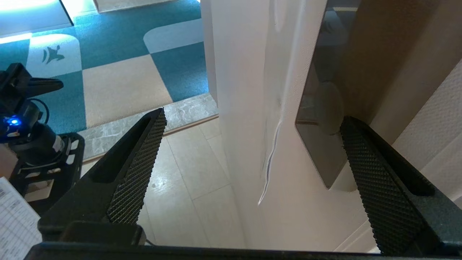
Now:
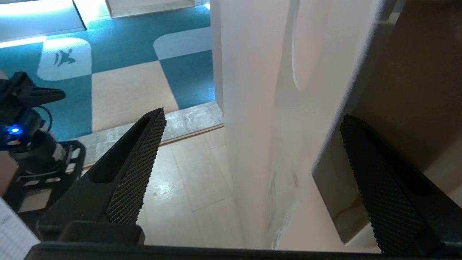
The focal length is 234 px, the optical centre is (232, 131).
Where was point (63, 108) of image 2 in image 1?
[56, 105]
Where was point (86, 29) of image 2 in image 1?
[73, 24]
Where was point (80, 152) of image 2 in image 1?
[79, 143]
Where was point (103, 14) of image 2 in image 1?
[90, 9]
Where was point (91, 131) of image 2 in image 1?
[85, 127]
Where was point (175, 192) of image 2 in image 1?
[173, 183]
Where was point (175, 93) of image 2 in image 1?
[169, 86]
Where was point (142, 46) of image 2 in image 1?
[132, 40]
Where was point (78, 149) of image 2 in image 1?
[77, 141]
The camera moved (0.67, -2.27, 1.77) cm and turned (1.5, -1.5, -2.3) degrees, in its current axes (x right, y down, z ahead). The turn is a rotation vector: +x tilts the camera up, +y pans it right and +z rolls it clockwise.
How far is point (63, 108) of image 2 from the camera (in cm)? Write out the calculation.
In image 1: (56, 105)
Lens distortion: small
Without the rotation = (56, 105) rotated by (-1.5, 1.5, 2.3) degrees = (67, 105)
Shift in x = 67 - 63 = 4 px, too small to triangulate
Estimated depth ~ 155.6 cm
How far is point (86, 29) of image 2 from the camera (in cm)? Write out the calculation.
In image 1: (73, 24)
Lens distortion: small
Without the rotation = (73, 24) rotated by (-1.5, 1.5, 2.3) degrees = (88, 27)
Shift in x = 88 - 86 = 2 px, too small to triangulate
Estimated depth ~ 241.0 cm
